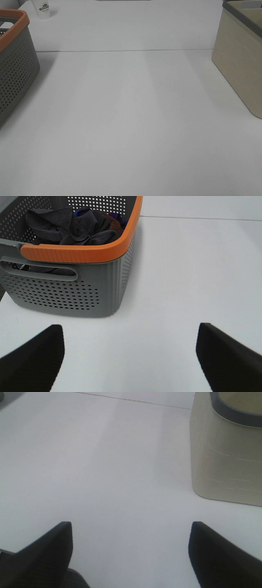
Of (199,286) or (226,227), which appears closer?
(199,286)

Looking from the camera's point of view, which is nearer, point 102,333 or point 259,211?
point 102,333

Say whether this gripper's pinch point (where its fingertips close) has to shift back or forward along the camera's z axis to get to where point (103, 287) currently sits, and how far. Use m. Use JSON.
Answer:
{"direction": "forward", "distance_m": 0.219}

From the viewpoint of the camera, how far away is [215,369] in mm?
100

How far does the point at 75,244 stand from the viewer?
0.44m

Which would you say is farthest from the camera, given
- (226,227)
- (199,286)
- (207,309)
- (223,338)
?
(226,227)

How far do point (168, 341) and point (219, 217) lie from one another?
549 mm

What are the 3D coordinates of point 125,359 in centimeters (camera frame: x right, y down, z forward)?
(-0.9, 13.4, 36.7)

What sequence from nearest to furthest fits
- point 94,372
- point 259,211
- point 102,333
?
point 94,372 < point 102,333 < point 259,211

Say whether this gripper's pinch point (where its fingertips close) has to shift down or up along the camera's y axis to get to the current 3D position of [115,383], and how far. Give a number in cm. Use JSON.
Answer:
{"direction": "down", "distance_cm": 13.2}

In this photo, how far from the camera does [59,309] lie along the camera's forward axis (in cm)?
39.4

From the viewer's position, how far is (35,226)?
1.468 ft

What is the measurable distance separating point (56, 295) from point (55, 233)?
15.4 cm

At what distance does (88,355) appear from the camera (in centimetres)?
36.9

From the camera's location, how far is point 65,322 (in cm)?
41.3

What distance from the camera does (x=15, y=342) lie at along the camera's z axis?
378mm

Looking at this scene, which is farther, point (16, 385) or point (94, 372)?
point (94, 372)

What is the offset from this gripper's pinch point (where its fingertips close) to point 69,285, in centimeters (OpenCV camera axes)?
(-9.9, -3.2, 21.3)

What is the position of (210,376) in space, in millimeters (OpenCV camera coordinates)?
(41, 47, 105)

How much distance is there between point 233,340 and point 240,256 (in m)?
0.56

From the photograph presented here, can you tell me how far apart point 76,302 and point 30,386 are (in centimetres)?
29.9

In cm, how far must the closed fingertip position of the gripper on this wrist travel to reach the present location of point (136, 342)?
28.0

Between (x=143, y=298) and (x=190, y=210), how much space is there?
468 millimetres

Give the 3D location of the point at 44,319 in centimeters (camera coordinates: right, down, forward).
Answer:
(-17.5, 6.9, 41.5)

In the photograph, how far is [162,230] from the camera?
25.89 inches

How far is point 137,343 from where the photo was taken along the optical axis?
0.39 metres

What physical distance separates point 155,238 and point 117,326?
33.2cm
